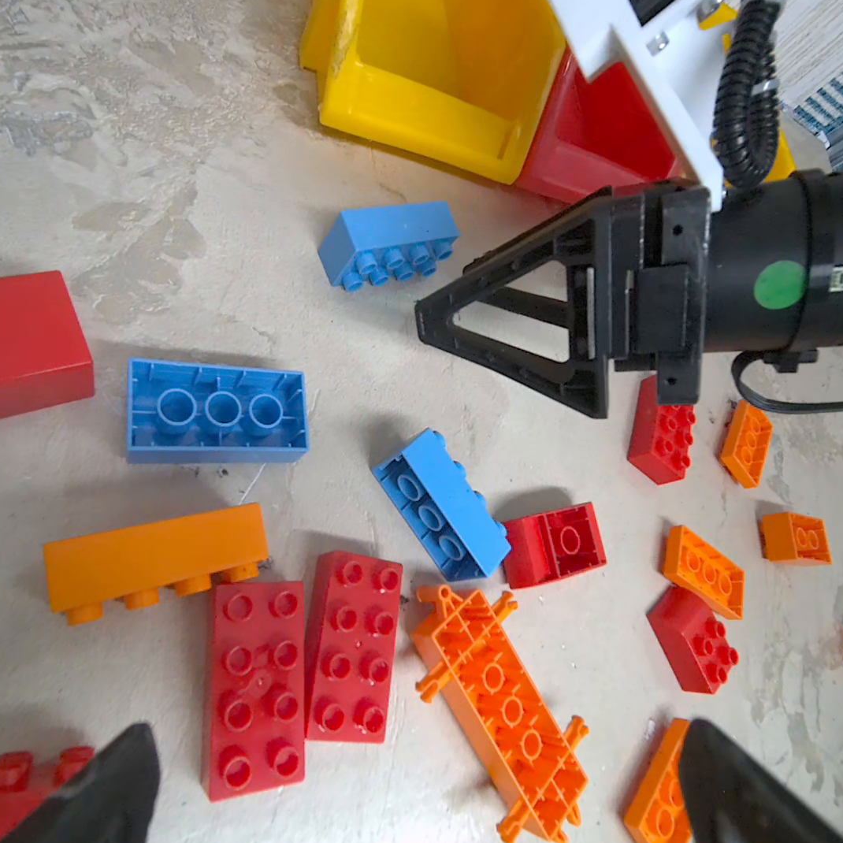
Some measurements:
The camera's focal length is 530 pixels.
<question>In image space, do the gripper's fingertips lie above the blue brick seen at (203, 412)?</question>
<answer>No.</answer>
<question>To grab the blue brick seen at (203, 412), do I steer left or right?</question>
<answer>Left.</answer>
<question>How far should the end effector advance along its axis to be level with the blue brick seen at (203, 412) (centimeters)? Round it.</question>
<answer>~12cm.</answer>
